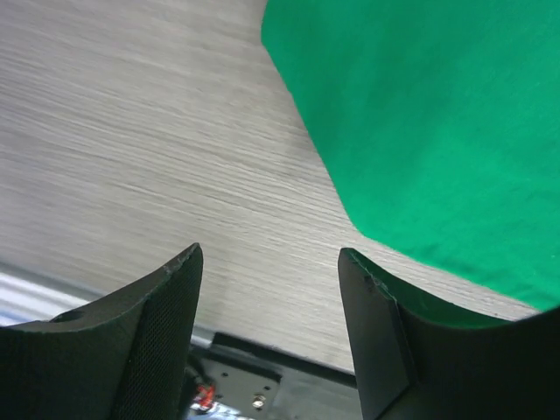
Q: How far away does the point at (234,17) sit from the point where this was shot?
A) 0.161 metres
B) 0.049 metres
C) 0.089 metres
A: A
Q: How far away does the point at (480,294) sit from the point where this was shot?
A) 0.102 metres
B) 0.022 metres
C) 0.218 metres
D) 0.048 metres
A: C
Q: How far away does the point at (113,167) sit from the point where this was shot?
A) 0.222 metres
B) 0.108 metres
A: A
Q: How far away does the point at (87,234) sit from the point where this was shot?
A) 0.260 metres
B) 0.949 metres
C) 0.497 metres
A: A
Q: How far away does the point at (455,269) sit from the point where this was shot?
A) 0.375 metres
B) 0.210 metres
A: B
